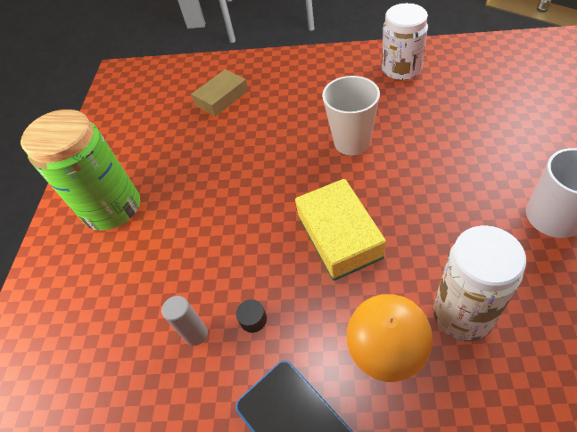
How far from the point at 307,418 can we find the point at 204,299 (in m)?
0.181

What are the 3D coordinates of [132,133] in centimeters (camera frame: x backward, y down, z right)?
(-72.2, -12.9, -24.0)

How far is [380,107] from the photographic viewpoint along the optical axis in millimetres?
688

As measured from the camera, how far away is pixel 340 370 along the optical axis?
0.463 m

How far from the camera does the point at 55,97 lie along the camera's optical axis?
2.070 metres

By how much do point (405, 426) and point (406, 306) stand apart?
11.5cm

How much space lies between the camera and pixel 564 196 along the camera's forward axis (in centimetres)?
46.5

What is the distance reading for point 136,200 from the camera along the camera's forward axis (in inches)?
24.23

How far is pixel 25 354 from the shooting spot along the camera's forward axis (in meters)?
0.524

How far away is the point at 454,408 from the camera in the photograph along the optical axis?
1.396 ft

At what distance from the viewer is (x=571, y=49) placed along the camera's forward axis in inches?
28.11

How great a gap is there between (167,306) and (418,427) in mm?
269

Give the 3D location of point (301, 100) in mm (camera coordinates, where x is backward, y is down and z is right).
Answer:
(-720, -185, 22)

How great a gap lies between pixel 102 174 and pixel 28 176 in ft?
4.805

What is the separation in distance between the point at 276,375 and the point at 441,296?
185 millimetres

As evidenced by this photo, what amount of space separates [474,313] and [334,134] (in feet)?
1.029

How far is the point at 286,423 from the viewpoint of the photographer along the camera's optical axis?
0.433 meters

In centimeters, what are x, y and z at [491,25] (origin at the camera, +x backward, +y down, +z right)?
(-201.3, -88.3, 94.0)
